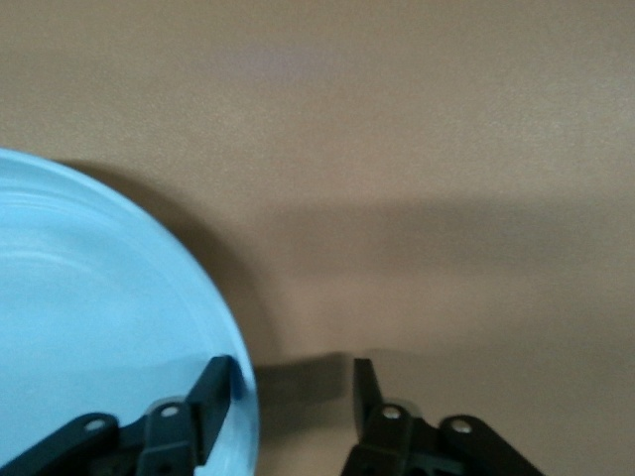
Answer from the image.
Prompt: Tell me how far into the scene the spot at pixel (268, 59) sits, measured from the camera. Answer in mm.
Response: 149 millimeters from the camera.

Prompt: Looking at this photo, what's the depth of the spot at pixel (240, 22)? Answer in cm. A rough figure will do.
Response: I'd estimate 15 centimeters.

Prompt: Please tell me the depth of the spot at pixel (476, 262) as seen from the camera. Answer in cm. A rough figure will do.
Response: Somewhere near 16 centimeters.

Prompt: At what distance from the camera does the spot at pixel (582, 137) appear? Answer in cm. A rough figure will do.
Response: Roughly 15 centimeters from the viewpoint.

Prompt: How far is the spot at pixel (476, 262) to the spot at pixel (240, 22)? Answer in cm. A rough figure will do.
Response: Somewhere around 13 centimeters.

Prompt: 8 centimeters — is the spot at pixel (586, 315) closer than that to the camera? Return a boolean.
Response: False

